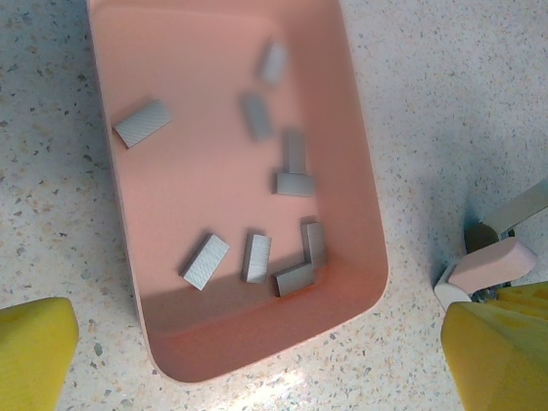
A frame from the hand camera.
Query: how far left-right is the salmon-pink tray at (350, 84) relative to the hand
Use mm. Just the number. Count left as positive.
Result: -49
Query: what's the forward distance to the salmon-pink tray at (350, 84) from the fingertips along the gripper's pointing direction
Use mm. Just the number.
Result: 139
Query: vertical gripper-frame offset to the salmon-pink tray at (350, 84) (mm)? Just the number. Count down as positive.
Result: -26
